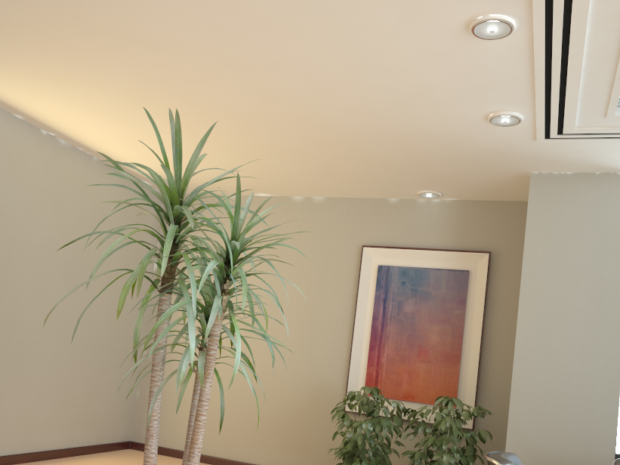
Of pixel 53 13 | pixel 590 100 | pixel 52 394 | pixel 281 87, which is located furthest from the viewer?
pixel 52 394

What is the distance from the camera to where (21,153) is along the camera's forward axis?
5.85 metres

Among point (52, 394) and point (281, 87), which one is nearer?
point (281, 87)

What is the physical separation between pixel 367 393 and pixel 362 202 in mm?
2201

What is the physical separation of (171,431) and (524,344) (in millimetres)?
4040

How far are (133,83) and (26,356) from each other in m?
2.78

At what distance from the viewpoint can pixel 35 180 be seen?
6018 millimetres

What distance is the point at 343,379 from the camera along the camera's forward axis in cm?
681

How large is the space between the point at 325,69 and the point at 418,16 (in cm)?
85

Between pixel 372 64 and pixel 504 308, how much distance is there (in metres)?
3.27

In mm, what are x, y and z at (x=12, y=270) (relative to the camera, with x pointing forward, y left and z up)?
(5753, 2615, -332)

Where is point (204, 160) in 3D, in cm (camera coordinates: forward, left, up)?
(648, 102, 69)

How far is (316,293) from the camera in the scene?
23.4 ft

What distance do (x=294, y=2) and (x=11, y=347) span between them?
158 inches

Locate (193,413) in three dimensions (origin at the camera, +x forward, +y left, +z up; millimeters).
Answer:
(2310, 414, -644)

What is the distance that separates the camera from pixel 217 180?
240cm

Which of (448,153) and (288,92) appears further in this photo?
(448,153)

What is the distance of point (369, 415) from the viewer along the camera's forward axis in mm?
5771

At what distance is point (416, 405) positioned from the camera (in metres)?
6.49

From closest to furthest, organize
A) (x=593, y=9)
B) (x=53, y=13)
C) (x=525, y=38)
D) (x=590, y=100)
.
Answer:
(x=593, y=9)
(x=525, y=38)
(x=53, y=13)
(x=590, y=100)

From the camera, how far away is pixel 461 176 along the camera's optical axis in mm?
6076

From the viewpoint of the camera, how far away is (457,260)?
21.9ft

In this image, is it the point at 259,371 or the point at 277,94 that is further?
the point at 259,371
